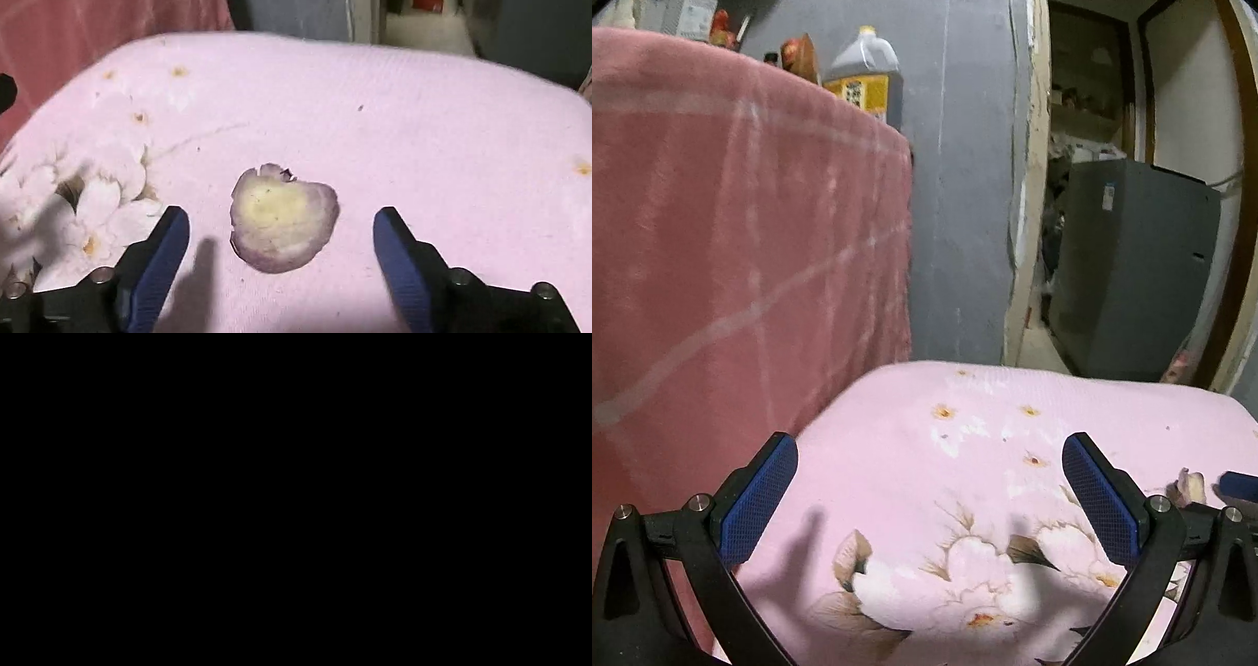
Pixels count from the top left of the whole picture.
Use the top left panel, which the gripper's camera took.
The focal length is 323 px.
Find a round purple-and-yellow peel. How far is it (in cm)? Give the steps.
Pixel: (285, 219)
Endpoints: (232, 203), (328, 242)
Size in pixels = sqrt((328 - 232)^2 + (242 - 203)^2) = 104 px
True size: about 4.3 cm
Distance from the camera = focal length * true size / size in pixels = 323 * 4.3 / 104 = 13.4 cm
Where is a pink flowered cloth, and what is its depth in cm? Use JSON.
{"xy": [411, 134], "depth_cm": 15.9}
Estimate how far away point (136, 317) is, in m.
0.06
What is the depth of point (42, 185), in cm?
16.8
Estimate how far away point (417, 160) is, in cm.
14.7
